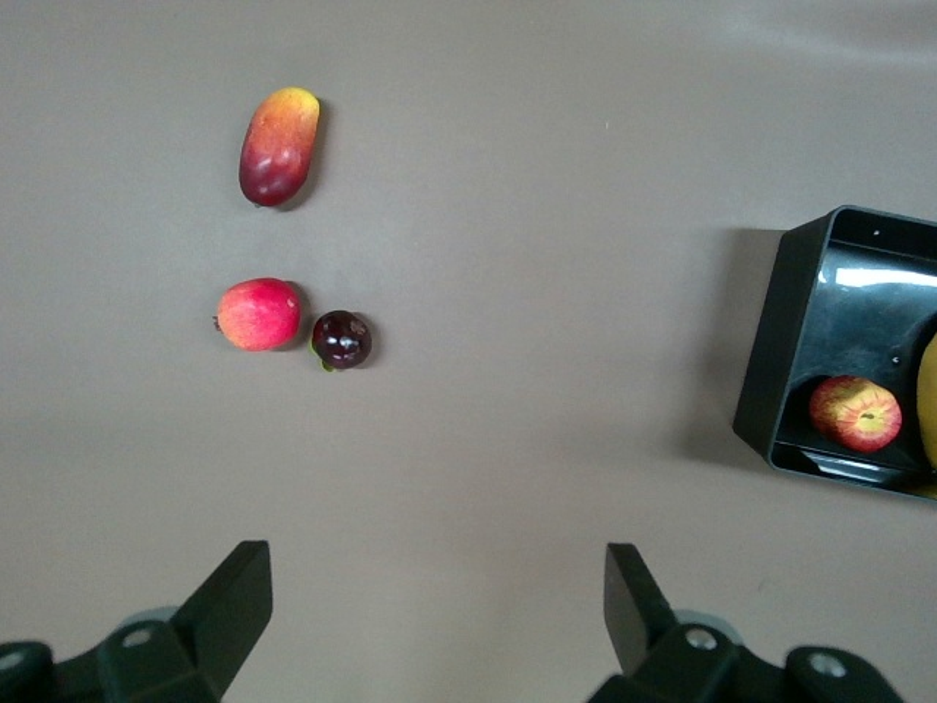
A grasp on the dark cherry-like fruit at (340, 343) requires a jaw opening of about 0.06 m.
The width of the smooth pinkish-red fruit at (258, 311) is 0.08 m.
